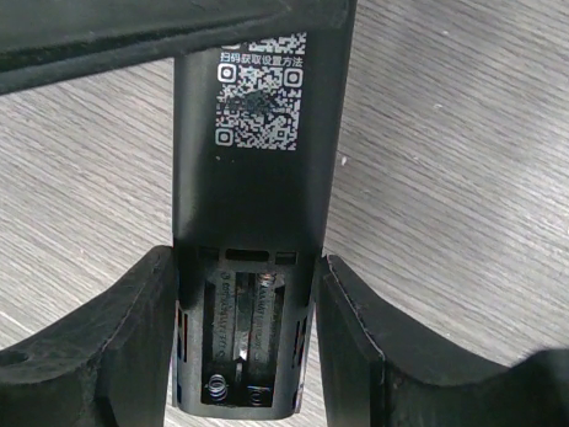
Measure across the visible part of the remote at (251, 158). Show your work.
Actual span ≈ 3.9 cm
Endpoints: (175, 149), (333, 169)
Apparent span = sqrt((333 - 175)^2 + (169 - 149)^2) = 159 px
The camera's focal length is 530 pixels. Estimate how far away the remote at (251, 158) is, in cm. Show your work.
Depth = focal length * actual span / apparent span = 530 * 3.9 / 159 = 13.0 cm
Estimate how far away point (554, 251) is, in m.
0.180
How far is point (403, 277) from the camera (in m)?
0.196
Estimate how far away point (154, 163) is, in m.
0.214
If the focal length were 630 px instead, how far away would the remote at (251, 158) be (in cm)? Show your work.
Depth = focal length * actual span / apparent span = 630 * 3.9 / 159 = 15.5 cm
